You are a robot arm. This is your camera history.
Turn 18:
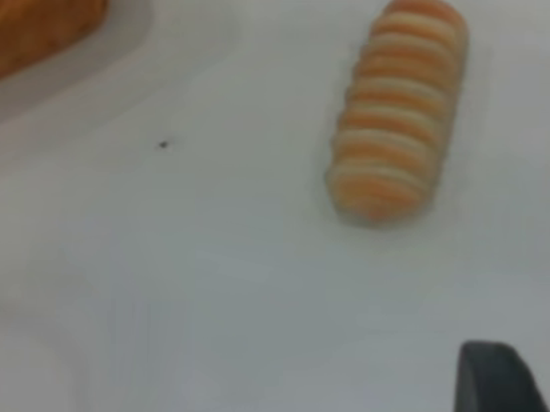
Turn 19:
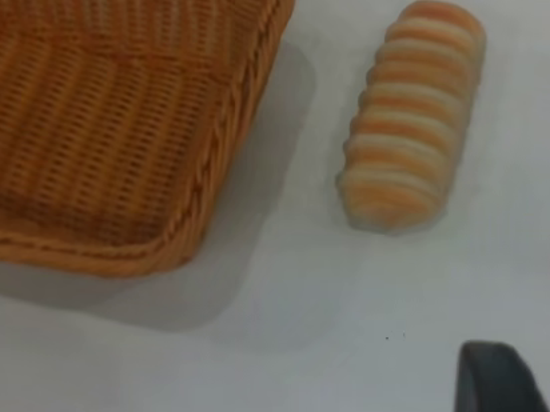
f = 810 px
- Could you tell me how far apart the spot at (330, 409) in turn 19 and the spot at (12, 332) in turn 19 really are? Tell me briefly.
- roughly 18.8 cm
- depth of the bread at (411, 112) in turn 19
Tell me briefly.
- 45.1 cm from the camera.
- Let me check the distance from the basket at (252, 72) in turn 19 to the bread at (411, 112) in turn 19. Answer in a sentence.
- The distance is about 9.3 cm.
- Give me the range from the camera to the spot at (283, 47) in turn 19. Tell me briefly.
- Close to 53.2 cm.
